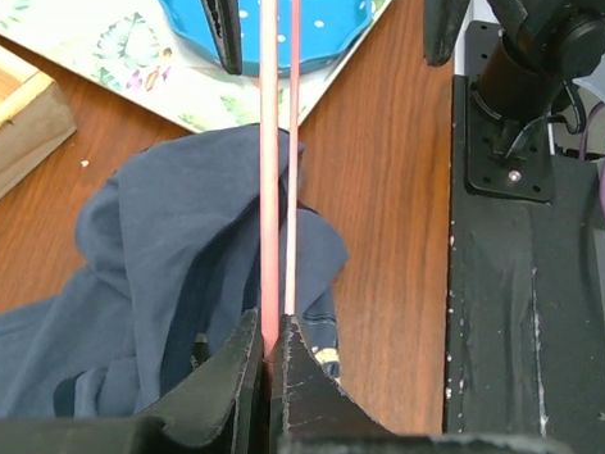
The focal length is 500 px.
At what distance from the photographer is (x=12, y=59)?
35.7 centimetres

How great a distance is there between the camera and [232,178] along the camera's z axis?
0.319m

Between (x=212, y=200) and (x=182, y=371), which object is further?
(x=212, y=200)

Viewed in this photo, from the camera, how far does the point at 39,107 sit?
0.351m

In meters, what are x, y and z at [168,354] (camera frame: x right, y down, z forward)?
(-0.070, 0.067, 0.259)

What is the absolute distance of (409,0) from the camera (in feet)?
1.688

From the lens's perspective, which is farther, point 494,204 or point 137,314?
point 494,204

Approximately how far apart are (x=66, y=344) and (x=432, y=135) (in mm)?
323

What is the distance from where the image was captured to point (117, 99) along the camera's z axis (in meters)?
0.417

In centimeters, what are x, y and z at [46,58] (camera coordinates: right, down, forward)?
(-21.3, -14.0, 41.6)

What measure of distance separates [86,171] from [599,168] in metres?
0.417

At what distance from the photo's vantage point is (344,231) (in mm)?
376

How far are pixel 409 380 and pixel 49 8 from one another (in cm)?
44.2

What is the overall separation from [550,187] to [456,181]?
0.075m

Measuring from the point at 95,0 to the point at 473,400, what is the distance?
46.5cm

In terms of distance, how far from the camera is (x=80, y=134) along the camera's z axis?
0.397 m

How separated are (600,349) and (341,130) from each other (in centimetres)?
25.4

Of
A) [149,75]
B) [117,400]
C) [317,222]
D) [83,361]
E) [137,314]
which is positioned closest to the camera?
[117,400]

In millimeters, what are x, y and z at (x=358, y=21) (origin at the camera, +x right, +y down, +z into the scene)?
(51, -188, 461)

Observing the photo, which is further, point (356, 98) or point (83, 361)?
point (356, 98)

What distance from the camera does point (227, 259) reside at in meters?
0.315

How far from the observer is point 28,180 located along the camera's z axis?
372 mm

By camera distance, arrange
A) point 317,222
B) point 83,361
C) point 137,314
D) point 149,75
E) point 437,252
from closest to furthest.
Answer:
point 137,314
point 83,361
point 317,222
point 437,252
point 149,75
